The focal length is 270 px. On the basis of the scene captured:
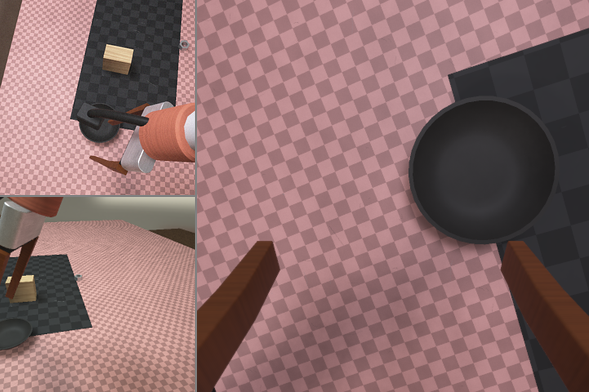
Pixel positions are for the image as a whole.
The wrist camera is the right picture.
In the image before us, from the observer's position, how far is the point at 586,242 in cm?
20.9

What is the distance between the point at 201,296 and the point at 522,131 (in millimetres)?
290

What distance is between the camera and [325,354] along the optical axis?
8.95 inches

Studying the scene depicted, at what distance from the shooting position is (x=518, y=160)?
0.664ft

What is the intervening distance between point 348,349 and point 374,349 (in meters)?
0.022

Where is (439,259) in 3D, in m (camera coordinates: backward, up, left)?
(-0.216, -0.050, -0.037)

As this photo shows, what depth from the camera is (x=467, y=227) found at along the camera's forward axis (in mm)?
201

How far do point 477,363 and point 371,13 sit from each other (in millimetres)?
288

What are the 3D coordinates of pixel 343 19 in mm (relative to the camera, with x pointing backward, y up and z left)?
(-208, 136, 38)

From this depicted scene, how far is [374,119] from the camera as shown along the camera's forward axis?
8.35 inches

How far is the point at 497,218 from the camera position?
0.202m

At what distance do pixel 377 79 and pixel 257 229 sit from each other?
156mm

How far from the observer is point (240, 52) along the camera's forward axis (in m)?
0.214

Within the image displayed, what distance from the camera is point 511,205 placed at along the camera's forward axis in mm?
203
